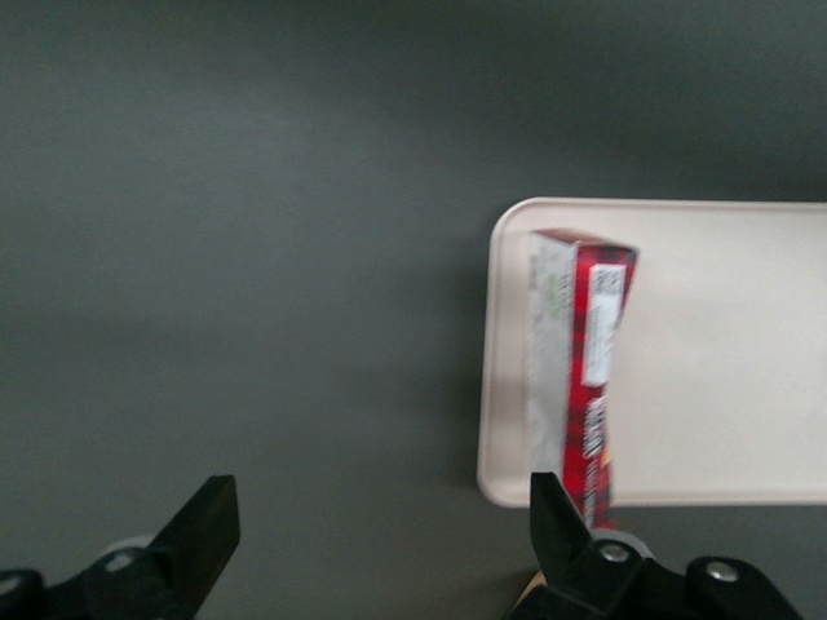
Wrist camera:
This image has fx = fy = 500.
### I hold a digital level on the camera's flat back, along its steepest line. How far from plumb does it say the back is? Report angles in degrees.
approx. 77°

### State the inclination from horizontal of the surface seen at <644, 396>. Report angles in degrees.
approx. 1°

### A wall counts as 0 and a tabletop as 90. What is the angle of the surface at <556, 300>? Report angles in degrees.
approx. 2°

